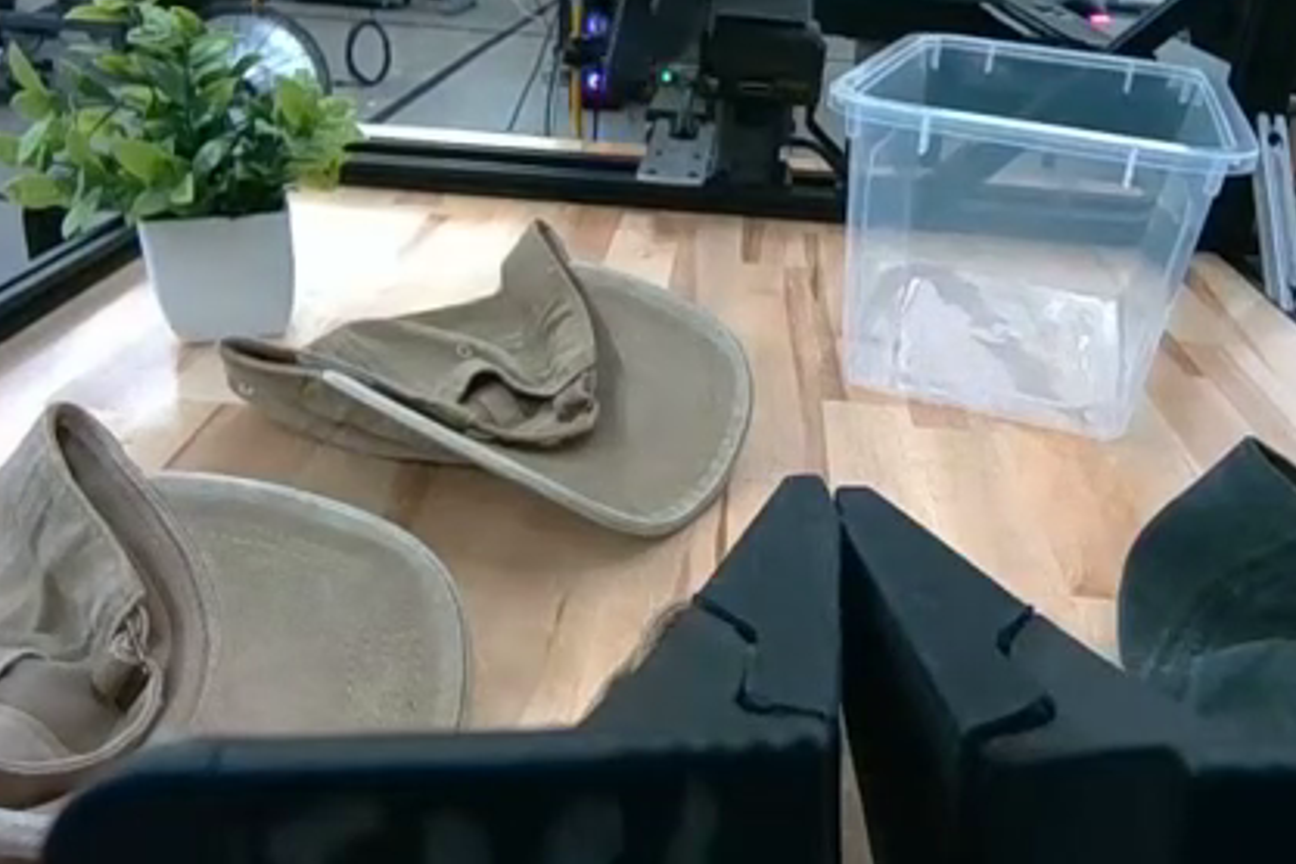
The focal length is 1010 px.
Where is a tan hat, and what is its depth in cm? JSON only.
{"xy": [125, 610], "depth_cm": 27.9}
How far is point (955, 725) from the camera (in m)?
0.06
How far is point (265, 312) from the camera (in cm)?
46.5
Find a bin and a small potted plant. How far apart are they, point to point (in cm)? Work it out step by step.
Bin: pixel (1042, 156), depth ≈ 41.6 cm
Small potted plant: pixel (144, 104), depth ≈ 43.5 cm
Offset across the image ≈ 38.6 cm
Depth offset = 43.5 - 41.6 = 1.9 cm
Straight-line distance = sqrt(offset across the image^2 + depth offset^2) = sqrt(38.6^2 + 1.9^2) = 38.6 cm
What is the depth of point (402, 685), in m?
0.28
